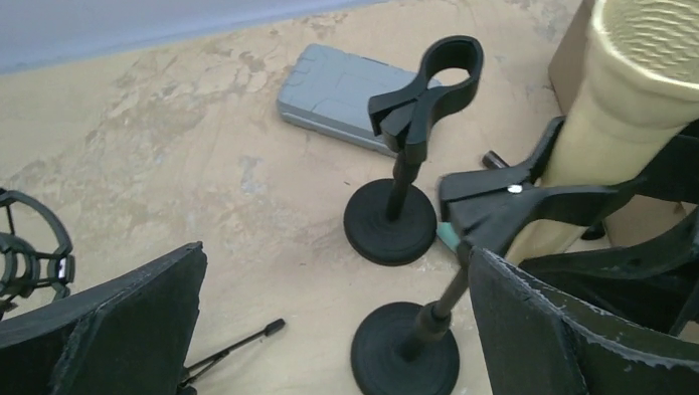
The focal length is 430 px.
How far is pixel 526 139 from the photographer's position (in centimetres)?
58.8

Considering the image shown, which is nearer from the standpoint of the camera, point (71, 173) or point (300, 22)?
point (71, 173)

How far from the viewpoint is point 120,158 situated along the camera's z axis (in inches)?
21.32

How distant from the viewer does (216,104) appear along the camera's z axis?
590mm

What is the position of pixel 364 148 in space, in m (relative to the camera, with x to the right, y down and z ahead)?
(0.020, -0.065, 0.567)

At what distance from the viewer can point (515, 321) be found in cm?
10.3

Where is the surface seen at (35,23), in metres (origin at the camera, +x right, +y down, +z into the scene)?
(-0.429, -0.238, 0.589)

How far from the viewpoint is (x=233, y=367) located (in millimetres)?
433

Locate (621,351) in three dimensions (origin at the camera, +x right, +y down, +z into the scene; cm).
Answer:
(4.2, 2.4, 6.5)

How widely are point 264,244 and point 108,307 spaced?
16.09 inches

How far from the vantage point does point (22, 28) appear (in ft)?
1.930

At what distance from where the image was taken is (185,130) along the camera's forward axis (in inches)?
22.33

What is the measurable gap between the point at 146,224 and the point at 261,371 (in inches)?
8.44

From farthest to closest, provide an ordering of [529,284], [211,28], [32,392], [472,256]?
[211,28] > [472,256] > [529,284] > [32,392]

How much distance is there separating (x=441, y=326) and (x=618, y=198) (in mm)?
177

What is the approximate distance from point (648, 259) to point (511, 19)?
642mm

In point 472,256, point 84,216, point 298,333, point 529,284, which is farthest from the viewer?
point 84,216

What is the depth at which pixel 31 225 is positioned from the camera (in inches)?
19.44

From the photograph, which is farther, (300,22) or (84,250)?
(300,22)

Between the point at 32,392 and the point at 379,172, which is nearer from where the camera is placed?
the point at 32,392

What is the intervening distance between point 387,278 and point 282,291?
116 millimetres

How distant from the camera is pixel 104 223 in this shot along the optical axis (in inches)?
19.60

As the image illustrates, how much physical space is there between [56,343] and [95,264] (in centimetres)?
46.1
